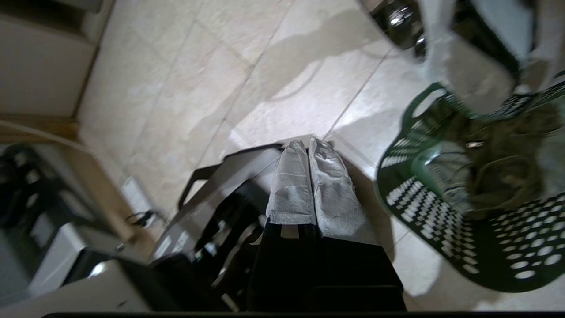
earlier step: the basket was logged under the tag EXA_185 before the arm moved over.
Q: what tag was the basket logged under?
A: EXA_185
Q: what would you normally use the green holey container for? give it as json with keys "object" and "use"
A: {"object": "laundry basket", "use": "holding and carrying clothes"}
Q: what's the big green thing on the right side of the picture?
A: it's a plastic basket with holes in its sides.
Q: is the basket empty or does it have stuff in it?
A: it has some cloth items in it.
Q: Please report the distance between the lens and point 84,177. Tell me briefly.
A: It's 1407 mm away.
